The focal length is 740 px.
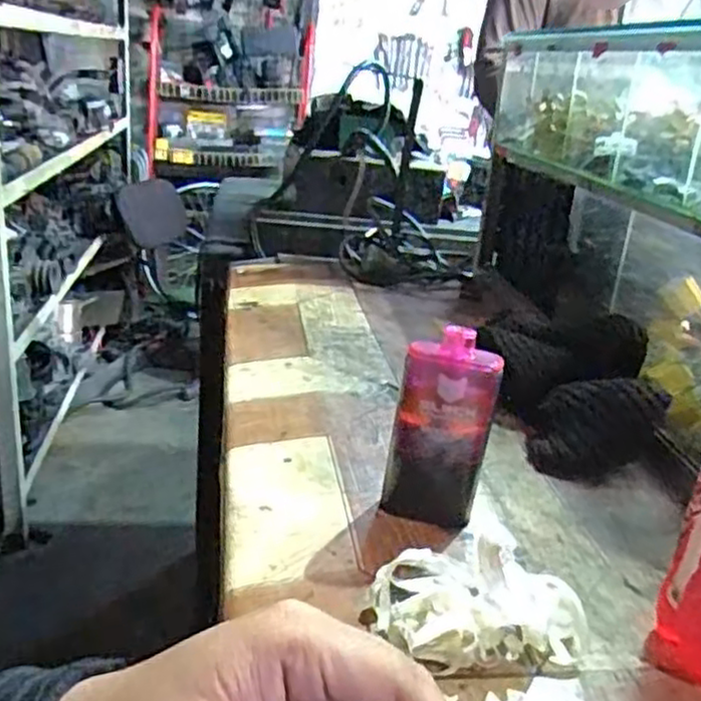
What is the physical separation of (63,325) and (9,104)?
0.720 meters

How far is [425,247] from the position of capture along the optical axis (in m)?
0.883

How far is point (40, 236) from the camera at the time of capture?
6.417ft

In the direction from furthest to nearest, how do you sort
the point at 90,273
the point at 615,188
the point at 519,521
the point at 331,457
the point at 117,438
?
the point at 90,273 → the point at 117,438 → the point at 615,188 → the point at 331,457 → the point at 519,521

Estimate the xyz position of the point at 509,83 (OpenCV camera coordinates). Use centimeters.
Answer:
(16.4, -27.4, 75.9)

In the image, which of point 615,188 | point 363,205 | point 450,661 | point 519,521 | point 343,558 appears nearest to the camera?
point 450,661

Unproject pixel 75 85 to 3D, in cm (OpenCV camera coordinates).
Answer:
(-94.2, -90.7, 252.8)

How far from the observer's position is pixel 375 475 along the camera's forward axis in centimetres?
41.8

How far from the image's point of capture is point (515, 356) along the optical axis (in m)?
0.538

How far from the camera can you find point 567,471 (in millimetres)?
444

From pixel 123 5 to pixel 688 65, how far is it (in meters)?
2.389

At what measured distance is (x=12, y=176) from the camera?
1482 mm

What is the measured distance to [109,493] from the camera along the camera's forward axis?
186.0cm

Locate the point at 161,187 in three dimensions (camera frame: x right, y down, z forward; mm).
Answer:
(-710, -612, 2765)

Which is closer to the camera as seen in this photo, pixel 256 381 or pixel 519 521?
pixel 519 521

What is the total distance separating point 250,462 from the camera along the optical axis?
0.435 metres

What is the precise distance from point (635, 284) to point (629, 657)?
0.345 m

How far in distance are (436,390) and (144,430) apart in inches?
77.44

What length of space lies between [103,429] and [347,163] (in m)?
1.573

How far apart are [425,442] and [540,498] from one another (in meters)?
0.093

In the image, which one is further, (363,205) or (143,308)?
(143,308)

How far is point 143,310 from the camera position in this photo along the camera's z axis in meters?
2.740
